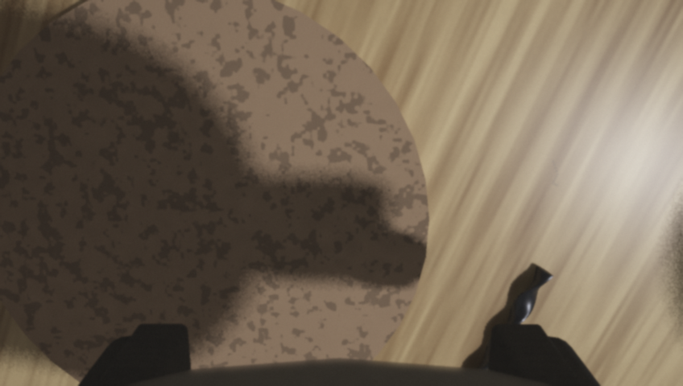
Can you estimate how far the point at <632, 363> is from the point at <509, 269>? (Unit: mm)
about 40 mm
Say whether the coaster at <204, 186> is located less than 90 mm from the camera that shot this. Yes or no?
no
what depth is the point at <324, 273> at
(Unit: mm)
about 124 mm
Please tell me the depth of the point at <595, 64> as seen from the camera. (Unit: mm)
about 114 mm
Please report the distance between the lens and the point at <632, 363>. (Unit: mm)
about 132 mm
